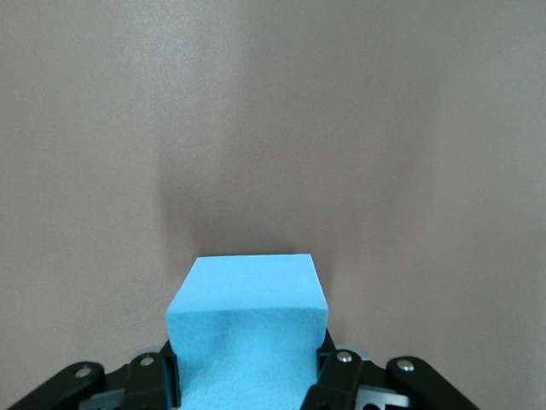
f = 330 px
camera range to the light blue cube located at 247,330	12 centimetres
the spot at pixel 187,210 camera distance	17 centimetres
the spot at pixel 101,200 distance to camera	17 centimetres
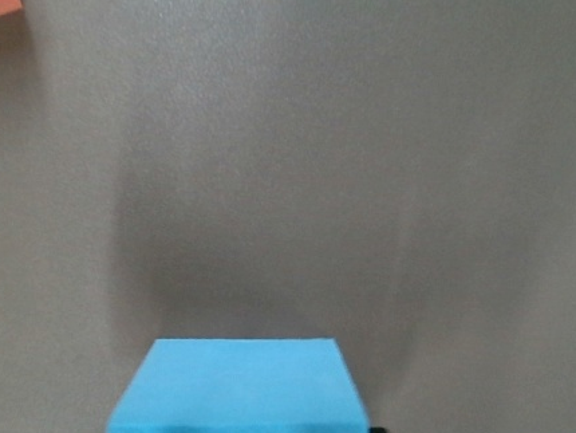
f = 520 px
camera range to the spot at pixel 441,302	17 centimetres
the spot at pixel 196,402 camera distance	12 centimetres
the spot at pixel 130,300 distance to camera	17 centimetres
